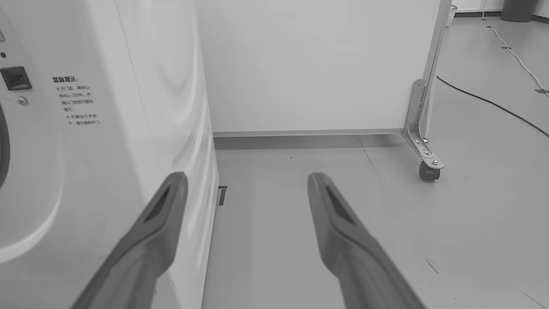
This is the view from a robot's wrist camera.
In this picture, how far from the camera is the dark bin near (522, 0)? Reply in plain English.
The dark bin near (522, 0) sits about 2.555 meters away.

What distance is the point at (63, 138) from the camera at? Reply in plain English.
Maybe 0.265 meters.

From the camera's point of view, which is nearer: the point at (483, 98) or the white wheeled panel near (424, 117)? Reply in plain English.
The white wheeled panel near (424, 117) is nearer.

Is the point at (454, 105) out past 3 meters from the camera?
Nope.

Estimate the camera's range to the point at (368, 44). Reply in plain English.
It's 0.841 meters away.

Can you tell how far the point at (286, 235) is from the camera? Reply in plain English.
About 0.722 meters from the camera.

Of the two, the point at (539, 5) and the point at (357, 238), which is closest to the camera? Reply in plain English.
The point at (357, 238) sits closer.

